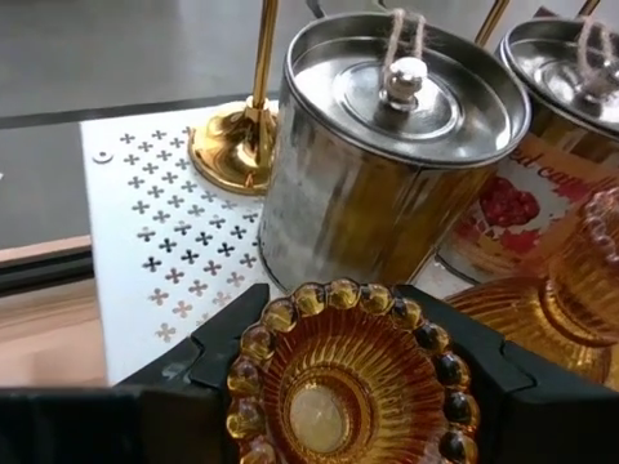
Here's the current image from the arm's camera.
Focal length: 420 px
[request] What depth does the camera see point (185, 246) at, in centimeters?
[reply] Approximately 18.3 centimeters
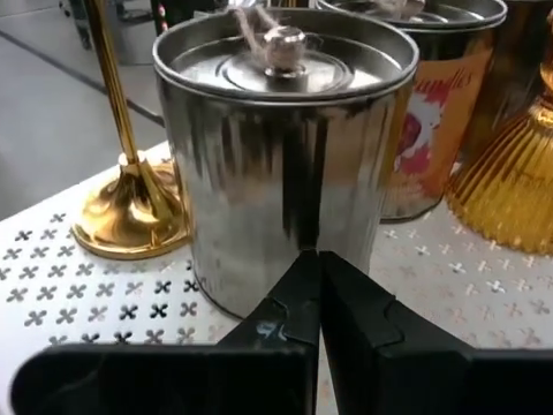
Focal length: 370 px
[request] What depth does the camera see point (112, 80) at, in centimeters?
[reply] Approximately 13.9 centimeters
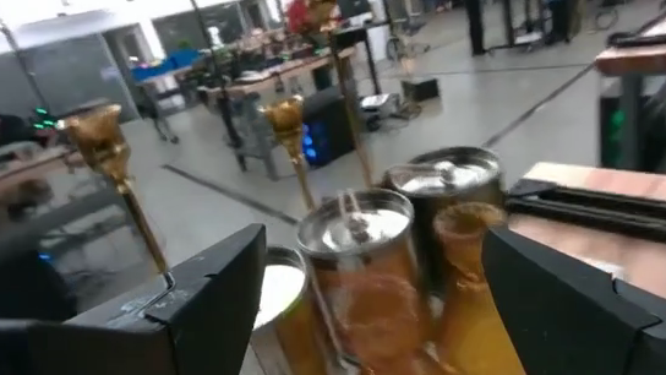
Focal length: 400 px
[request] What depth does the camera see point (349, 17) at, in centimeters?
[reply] Approximately 355.7 centimeters
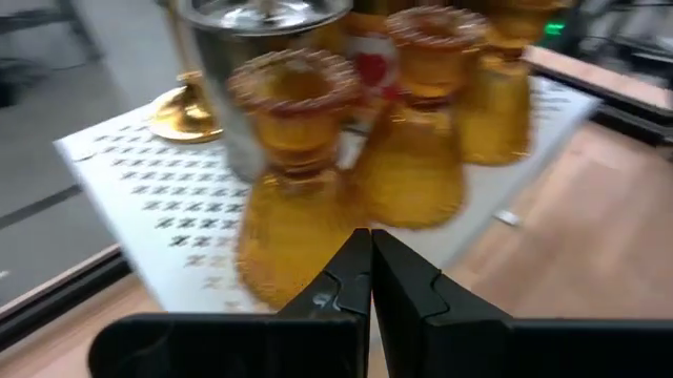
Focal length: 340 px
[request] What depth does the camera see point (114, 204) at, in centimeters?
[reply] Approximately 18.8 centimeters
